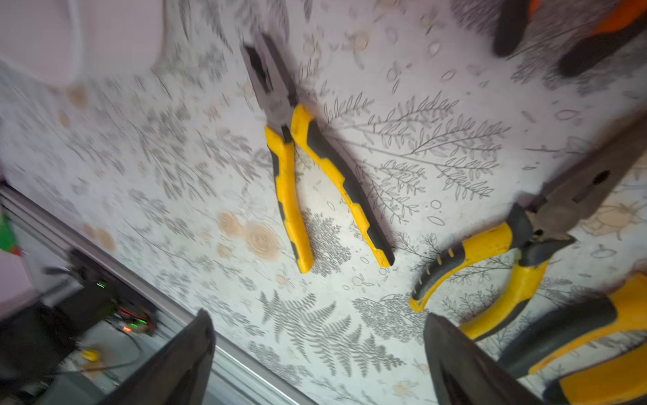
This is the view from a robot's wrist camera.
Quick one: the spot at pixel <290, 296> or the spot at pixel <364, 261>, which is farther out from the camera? the spot at pixel <290, 296>
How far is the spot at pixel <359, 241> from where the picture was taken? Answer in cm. approx. 20.0 centimetres
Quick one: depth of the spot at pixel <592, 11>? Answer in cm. approx. 10.8 centimetres
